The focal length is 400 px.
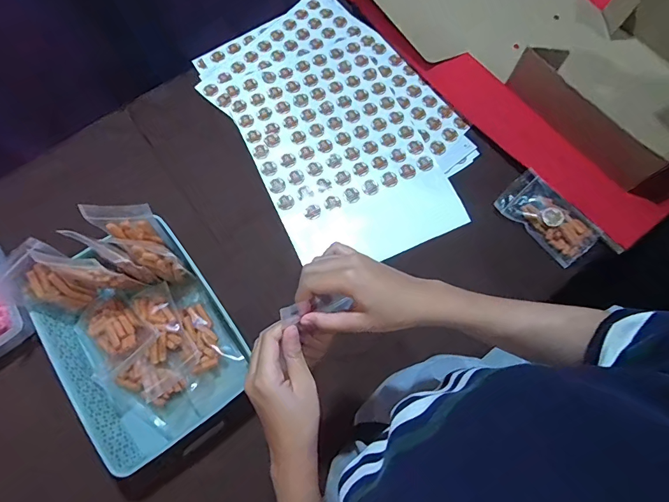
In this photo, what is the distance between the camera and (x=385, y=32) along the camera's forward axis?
837 mm

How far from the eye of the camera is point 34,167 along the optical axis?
2.480 ft

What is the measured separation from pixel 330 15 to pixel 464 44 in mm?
305

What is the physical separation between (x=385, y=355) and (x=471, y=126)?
0.480m

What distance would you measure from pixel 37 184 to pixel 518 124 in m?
0.907

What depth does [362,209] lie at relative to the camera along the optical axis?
734 mm

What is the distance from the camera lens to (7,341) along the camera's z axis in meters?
0.608

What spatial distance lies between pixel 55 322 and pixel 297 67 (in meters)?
0.650

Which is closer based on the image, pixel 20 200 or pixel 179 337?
pixel 179 337

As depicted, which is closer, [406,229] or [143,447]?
[143,447]

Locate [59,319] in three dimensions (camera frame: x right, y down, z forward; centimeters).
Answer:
(-43.4, 10.8, 62.8)

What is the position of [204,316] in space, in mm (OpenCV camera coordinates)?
(-207, 104, 634)

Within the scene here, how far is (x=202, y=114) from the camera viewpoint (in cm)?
79.4

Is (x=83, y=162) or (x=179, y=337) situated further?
(x=83, y=162)

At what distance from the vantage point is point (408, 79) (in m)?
0.832

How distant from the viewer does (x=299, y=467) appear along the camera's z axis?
13.57 inches

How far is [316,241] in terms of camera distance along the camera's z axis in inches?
28.02

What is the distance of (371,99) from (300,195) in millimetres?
259

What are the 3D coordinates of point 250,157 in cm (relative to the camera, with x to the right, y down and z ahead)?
(-16.3, -18.0, 76.7)

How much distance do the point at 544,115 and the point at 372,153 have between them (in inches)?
13.18

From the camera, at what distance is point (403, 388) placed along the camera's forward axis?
20.54 inches
